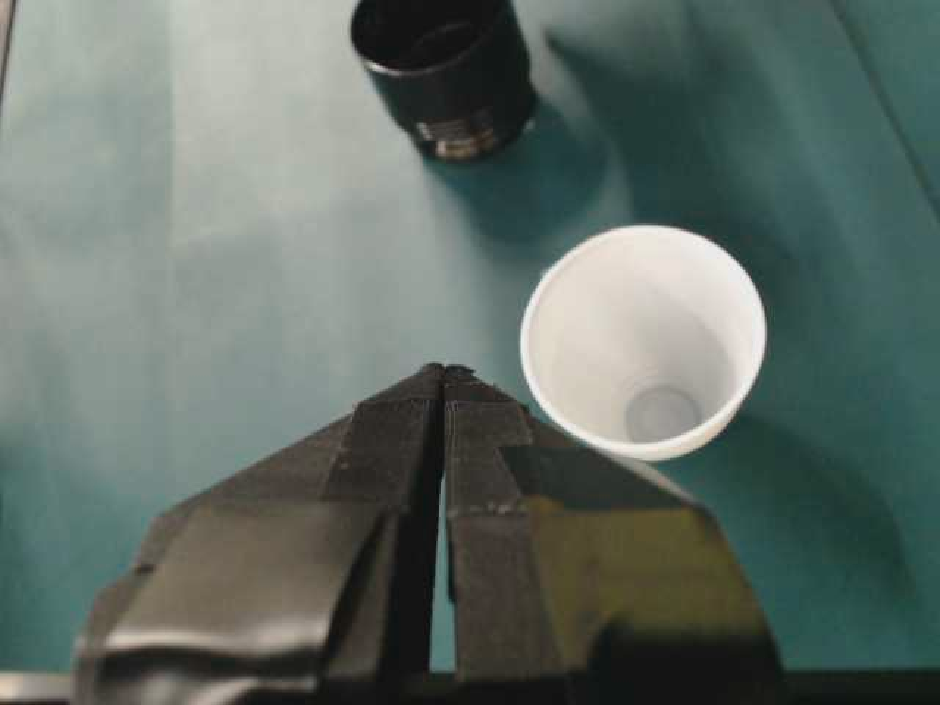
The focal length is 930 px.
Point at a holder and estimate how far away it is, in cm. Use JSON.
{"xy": [444, 69], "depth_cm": 36.1}
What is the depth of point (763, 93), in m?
0.401
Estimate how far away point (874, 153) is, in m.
0.374
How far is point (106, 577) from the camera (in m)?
0.395
